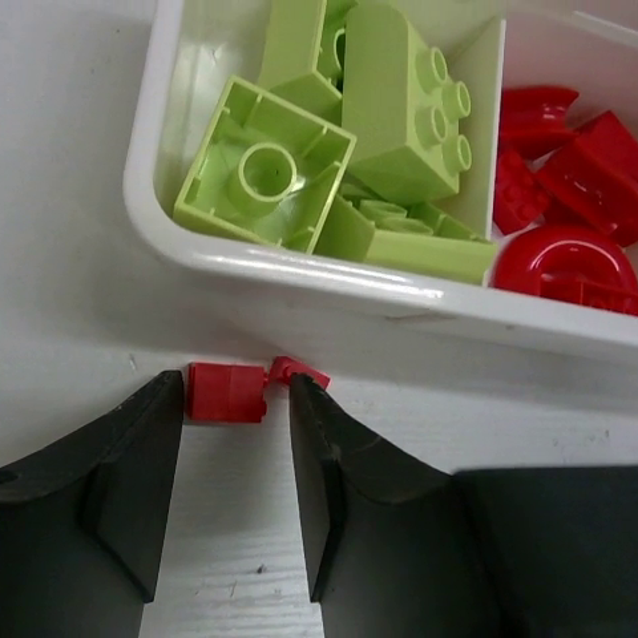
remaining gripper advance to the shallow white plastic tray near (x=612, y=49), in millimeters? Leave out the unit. 76
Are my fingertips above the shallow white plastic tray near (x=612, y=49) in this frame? no
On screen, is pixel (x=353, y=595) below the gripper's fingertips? yes
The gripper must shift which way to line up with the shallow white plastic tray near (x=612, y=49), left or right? right
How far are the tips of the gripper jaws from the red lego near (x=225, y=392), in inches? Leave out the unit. 0.3
